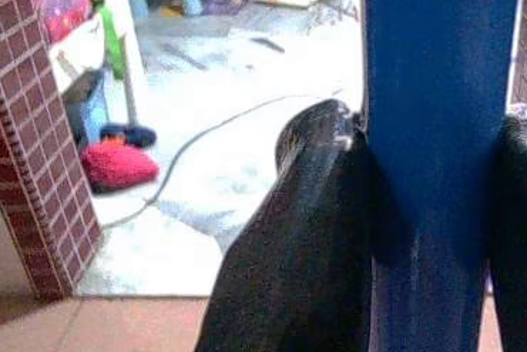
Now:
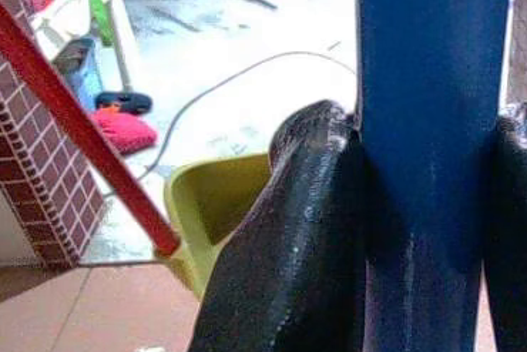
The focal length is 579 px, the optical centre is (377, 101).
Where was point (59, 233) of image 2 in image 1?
[55, 262]
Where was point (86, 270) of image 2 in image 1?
[78, 301]
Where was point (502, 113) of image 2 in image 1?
on the gripper
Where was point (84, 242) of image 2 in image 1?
[79, 274]
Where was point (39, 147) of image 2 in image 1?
[44, 175]
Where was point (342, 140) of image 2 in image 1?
on the gripper
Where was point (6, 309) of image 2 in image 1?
out of view
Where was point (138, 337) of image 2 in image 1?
out of view
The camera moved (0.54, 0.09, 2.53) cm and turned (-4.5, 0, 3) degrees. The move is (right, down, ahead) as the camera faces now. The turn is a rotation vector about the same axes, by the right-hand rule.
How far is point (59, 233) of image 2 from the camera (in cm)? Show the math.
Same point in image 1: (55, 262)
Lens distortion: small
Corrected for the turn = (55, 262) rotated by (4.5, 0, -3) degrees = (69, 230)
Disparity in x = 69 − 59 = 10 px
Pixels from centre = 69 − 377 = -308 px
Depth = (focal length × move right − pixels from centre × move ahead) ÷ disparity = (579 × 0.54 − (-308) × 2.53) ÷ 10 = (312.66 − (-779.24)) ÷ 10 = 1091.9 ÷ 10 = 109.2 cm
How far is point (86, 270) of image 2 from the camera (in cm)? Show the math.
Same point in image 1: (78, 301)
Lens distortion: small
Corrected for the turn = (78, 301) rotated by (4.5, 0, -3) degrees = (95, 266)
Disparity in x = 95 − 86 = 9 px, too small to triangulate
Depth by eye ≈ 114.2 cm
